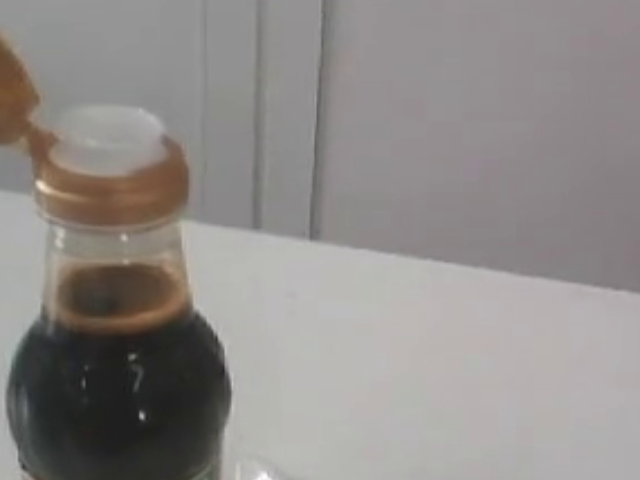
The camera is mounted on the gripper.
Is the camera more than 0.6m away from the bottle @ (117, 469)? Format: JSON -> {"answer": false}
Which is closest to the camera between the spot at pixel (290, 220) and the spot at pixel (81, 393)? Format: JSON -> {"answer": "spot at pixel (81, 393)"}
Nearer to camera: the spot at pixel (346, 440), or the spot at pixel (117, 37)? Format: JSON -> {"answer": "spot at pixel (346, 440)"}
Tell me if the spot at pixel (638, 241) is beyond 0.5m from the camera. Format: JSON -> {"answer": true}
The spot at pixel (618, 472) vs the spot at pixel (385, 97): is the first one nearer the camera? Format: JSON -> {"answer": true}
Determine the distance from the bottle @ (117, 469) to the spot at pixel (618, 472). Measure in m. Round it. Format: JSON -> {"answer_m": 0.32}
